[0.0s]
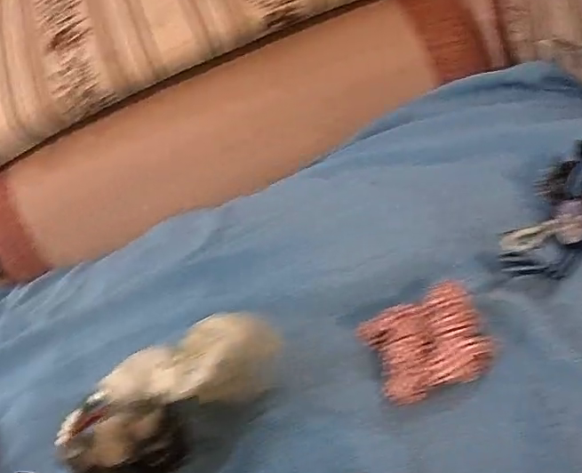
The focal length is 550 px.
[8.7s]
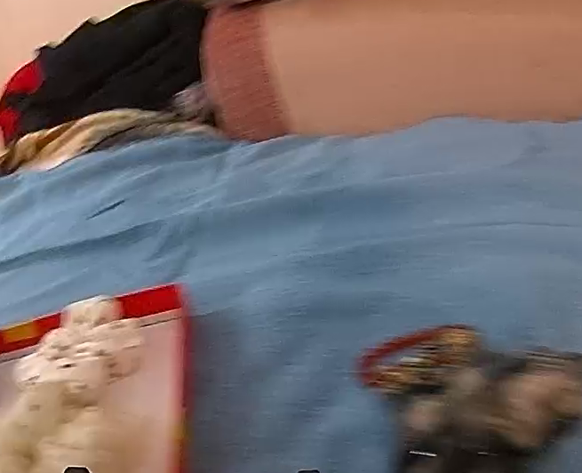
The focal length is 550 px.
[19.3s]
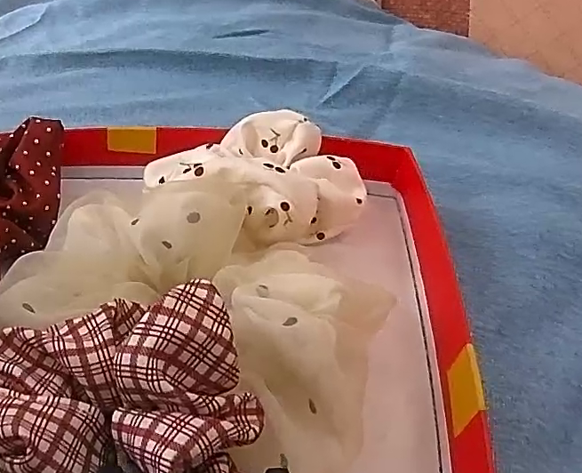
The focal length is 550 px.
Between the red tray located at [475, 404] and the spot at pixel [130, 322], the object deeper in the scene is the red tray located at [475, 404].
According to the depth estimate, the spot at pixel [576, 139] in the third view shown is 13.1 in from the camera.
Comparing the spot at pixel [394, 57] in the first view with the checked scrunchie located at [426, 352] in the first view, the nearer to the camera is the checked scrunchie located at [426, 352] in the first view.
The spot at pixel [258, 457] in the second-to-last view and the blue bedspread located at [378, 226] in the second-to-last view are 8.5 in apart.
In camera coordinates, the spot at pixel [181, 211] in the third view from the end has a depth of 29.5 in.
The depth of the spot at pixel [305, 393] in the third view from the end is 14.5 in.
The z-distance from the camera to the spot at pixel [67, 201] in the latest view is 9.7 in.
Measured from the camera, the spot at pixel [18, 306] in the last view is 6.2 in away.
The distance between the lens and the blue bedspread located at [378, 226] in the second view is 16.8 in.
